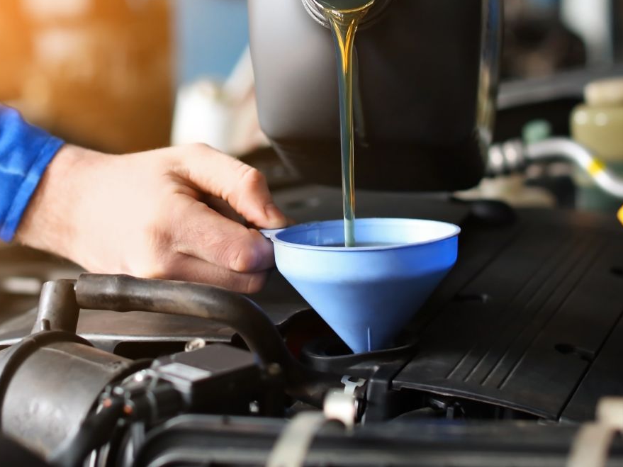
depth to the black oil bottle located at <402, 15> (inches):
41.4
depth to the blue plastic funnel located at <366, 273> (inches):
35.7
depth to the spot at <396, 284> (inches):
36.0
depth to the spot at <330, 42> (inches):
41.9
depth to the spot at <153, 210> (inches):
39.8
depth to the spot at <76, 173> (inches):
42.3
